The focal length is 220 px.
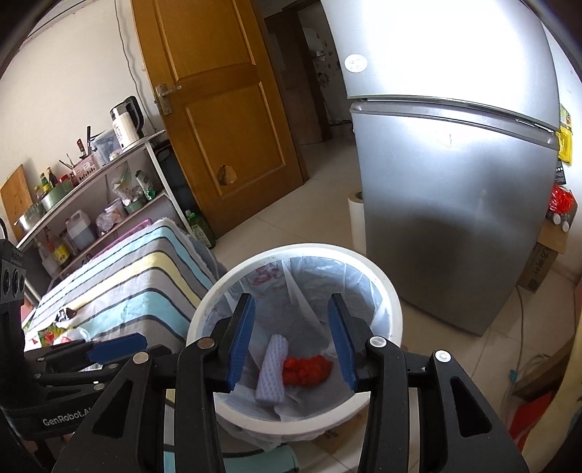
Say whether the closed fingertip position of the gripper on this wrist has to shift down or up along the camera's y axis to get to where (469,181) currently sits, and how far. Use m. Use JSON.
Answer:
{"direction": "up", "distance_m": 0.158}

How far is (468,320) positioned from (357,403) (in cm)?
58.2

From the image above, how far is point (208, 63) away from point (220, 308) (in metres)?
1.305

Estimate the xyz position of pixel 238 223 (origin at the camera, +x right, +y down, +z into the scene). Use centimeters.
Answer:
(-32.8, -13.5, 141.0)

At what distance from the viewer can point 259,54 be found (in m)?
1.035

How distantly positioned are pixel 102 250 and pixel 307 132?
8.443ft

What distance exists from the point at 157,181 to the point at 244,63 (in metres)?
0.933

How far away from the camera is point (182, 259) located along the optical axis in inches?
16.30

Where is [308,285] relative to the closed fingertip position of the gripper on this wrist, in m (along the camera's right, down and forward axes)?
(0.029, 0.026, 0.213)

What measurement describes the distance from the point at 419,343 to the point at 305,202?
108.7cm

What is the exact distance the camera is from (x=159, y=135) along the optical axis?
821 millimetres

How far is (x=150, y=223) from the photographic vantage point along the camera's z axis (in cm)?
102.6

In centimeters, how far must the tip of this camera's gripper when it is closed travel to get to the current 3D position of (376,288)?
14.8

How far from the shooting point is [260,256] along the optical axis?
32.1 centimetres

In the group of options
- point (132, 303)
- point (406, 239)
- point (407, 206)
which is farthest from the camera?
point (406, 239)

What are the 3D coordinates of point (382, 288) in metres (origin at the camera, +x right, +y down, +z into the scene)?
(0.101, 0.047, 0.224)

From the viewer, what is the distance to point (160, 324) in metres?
0.226

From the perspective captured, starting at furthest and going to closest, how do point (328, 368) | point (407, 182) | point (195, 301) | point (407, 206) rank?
point (407, 206) > point (407, 182) > point (195, 301) > point (328, 368)

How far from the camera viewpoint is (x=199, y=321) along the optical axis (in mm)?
254

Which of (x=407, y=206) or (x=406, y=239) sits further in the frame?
(x=406, y=239)

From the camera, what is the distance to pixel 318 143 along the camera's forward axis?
2646mm

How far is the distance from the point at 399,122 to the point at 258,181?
44.46 inches

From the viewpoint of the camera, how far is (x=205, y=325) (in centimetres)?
26.0

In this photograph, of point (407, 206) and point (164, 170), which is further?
point (164, 170)

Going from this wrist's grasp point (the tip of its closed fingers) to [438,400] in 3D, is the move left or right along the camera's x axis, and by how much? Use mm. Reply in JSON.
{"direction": "right", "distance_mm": 48}

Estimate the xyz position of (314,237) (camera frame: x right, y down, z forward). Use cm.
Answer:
(12.7, -3.7, 112.4)

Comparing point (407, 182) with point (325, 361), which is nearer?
point (325, 361)
